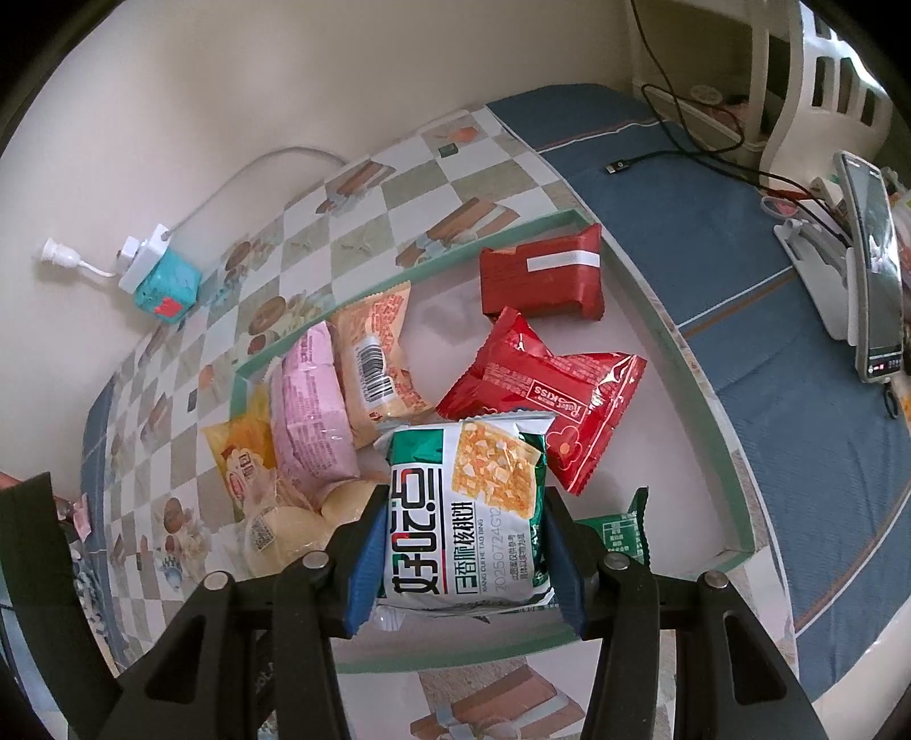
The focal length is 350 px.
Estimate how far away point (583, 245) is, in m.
0.168
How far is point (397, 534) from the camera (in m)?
0.095
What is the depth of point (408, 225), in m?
0.272
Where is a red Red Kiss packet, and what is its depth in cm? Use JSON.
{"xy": [513, 373], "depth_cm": 15.4}
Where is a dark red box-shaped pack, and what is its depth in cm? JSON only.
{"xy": [552, 276], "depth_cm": 17.6}
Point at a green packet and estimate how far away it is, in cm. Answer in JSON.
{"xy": [466, 486], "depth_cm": 10.0}
